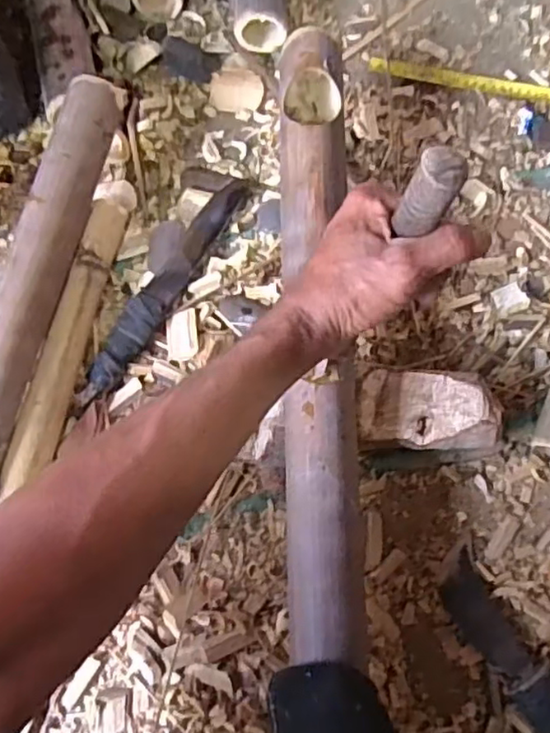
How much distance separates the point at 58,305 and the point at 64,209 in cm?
8.9

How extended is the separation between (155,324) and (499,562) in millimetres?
407

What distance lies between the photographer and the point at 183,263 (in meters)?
0.669

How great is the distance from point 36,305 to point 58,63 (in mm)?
263

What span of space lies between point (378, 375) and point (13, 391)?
1.097 feet

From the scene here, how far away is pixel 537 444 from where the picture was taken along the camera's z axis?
59.0 cm

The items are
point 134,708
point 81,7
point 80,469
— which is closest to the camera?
point 80,469

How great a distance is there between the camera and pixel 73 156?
612 millimetres

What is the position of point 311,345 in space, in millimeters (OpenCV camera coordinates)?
(22, -11, 366)

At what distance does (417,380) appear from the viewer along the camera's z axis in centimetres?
59.8

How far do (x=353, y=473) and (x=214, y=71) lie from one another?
465 mm

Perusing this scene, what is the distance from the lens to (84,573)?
0.948 ft

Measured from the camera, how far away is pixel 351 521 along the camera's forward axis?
0.523 meters

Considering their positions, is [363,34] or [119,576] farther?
[363,34]

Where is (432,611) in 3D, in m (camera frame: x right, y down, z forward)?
(0.147, 0.229, 0.584)

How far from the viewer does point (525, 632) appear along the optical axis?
576 mm

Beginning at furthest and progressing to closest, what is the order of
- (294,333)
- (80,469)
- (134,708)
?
(134,708) → (294,333) → (80,469)

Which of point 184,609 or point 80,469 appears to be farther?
point 184,609

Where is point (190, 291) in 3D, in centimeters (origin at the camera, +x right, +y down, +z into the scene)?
(-8.4, -7.5, 66.3)

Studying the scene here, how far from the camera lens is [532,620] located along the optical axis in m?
0.579

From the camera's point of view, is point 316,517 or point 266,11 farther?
point 266,11

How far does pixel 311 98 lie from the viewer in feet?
2.144

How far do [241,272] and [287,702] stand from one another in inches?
15.81
